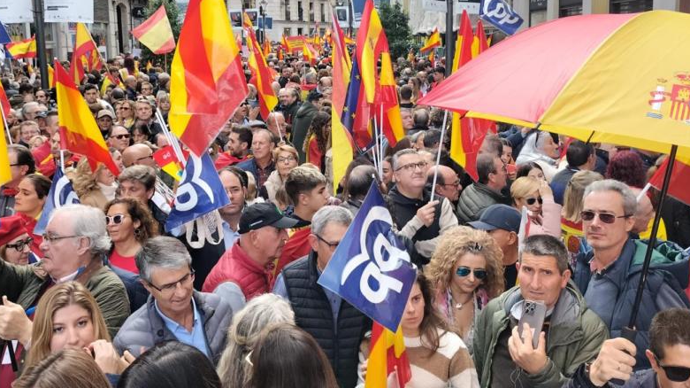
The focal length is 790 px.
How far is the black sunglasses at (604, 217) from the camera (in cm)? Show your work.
Opposite edges: (581, 212), (627, 217)
Physical span ≈ 22.1 cm
Span in the image = sqrt((627 - 581)^2 + (217 - 212)^2) = 46 px
Depth = focal length * physical span / span in the image = 790 * 22.1 / 46 = 379.5 cm
